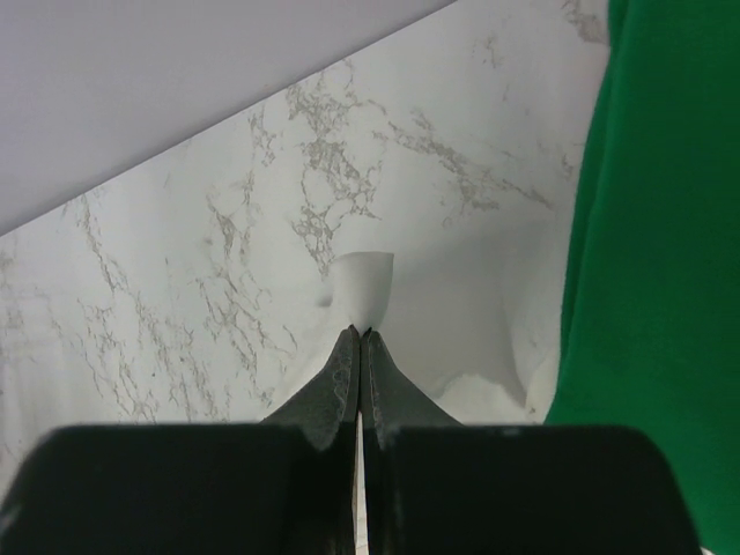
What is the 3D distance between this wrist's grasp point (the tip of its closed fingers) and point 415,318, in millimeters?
125

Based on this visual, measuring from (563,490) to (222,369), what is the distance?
33.8cm

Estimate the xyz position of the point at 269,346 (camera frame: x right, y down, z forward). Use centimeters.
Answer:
(-6.9, 4.8, 32.0)

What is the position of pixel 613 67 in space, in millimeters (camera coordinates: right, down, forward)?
(80, -69, 146)

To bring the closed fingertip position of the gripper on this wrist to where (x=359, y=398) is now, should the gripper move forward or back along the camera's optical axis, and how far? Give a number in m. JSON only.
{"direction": "back", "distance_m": 0.056}

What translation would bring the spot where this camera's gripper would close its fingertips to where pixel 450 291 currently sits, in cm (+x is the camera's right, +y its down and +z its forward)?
(4.9, -1.3, 11.1)

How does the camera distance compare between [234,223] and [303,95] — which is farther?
[234,223]

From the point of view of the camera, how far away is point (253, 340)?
32.7 centimetres

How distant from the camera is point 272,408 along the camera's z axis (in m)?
0.319

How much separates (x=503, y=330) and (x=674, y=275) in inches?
4.68

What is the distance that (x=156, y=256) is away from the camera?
0.379m

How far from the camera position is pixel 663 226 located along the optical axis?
0.132 m

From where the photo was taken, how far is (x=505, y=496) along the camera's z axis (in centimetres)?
3.1

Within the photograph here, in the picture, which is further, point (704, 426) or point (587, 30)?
point (587, 30)

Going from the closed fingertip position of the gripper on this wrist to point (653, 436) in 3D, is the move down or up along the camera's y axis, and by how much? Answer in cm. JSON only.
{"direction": "down", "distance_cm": 3.1}

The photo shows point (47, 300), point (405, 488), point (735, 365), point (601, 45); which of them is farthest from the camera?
point (47, 300)

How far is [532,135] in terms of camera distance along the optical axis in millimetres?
241

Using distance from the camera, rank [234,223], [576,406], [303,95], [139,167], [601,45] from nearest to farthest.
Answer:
[576,406]
[601,45]
[303,95]
[234,223]
[139,167]

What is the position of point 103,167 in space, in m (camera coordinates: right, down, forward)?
(-0.233, -0.098, 0.395)

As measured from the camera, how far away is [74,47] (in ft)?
0.815

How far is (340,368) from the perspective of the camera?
108mm

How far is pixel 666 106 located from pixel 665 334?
0.220 ft

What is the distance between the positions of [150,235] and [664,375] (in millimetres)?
374

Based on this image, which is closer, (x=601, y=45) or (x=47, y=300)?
(x=601, y=45)

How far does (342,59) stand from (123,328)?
0.293m

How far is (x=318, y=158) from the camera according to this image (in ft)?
0.998

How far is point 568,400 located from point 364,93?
0.217 metres
